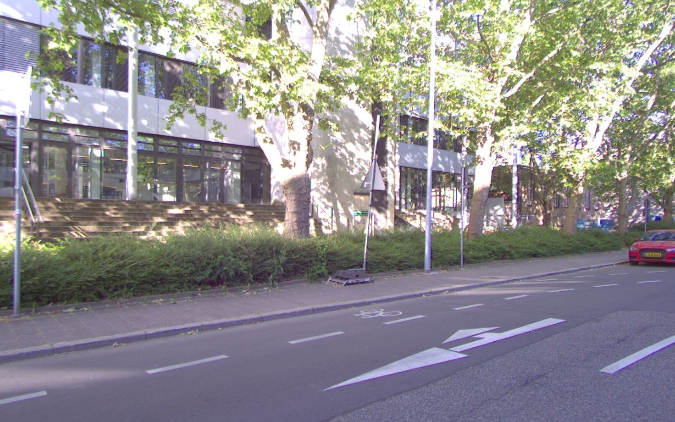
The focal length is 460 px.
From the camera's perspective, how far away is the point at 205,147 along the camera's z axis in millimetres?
27603

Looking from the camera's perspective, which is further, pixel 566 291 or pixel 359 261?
pixel 359 261

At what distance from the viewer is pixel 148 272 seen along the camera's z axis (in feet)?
27.0

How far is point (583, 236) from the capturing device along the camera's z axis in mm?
23039

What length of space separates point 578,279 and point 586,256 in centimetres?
833

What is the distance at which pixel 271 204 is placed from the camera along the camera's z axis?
20718mm

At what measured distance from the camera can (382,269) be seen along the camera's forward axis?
42.2ft

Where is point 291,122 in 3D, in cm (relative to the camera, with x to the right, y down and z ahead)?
(-120, -220, 1173)

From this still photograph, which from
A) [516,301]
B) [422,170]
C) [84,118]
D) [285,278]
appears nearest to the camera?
[516,301]

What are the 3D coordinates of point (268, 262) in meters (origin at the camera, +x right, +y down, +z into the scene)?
(-1.53, 1.09, 9.94)

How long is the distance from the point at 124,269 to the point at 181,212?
903cm

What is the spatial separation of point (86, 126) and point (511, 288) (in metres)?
17.8

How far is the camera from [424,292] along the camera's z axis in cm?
1053

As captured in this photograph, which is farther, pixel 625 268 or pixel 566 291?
pixel 625 268

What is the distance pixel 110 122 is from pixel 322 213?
34.5 ft

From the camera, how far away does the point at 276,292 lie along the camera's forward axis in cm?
924

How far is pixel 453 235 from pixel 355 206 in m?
6.97

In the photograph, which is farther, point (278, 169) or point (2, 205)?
point (2, 205)

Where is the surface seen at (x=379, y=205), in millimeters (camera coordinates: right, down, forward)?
(2207, -276, 24826)

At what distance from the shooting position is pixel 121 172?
5959 cm

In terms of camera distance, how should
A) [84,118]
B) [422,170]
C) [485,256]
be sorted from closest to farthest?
[485,256], [84,118], [422,170]

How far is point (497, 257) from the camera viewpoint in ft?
56.7

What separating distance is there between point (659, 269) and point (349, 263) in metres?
11.3
